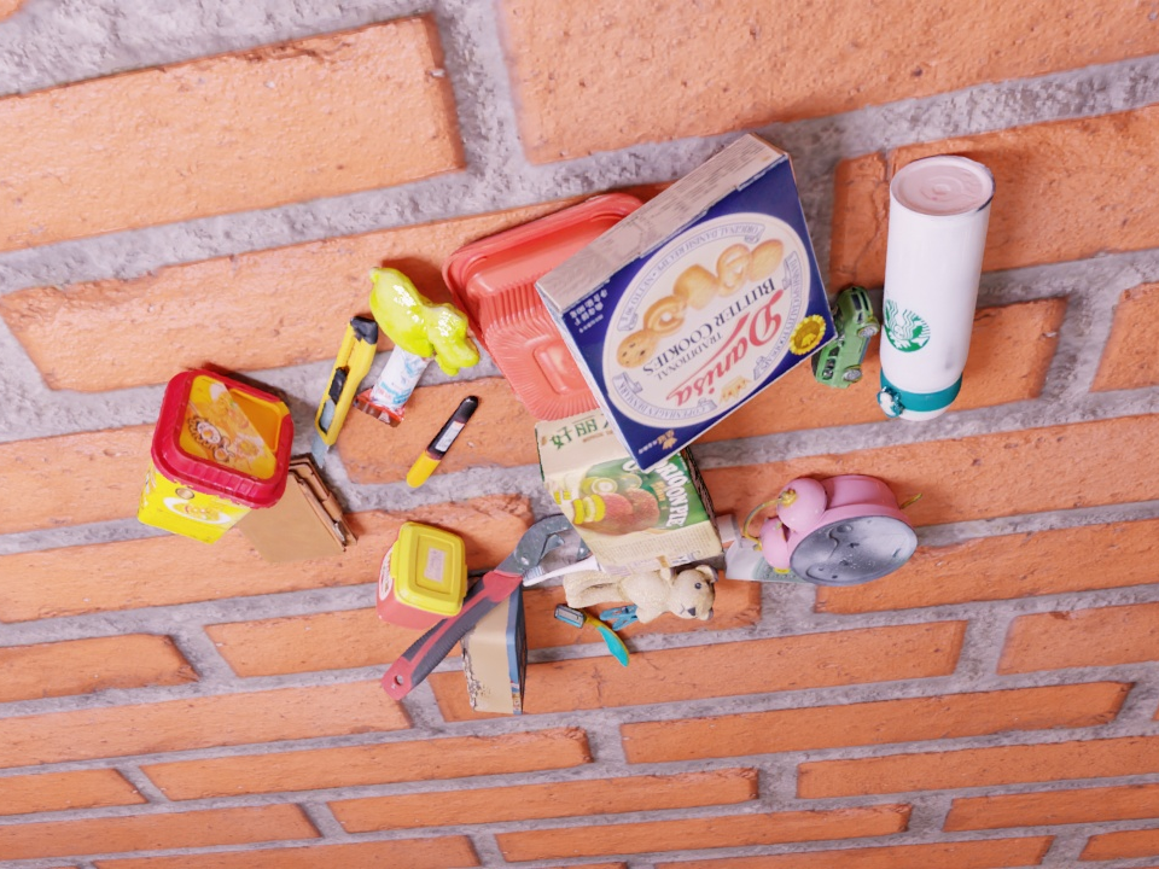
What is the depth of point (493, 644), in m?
1.167
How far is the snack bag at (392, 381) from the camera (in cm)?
93.0
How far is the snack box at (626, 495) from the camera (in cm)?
98.4
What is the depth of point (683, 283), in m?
0.758
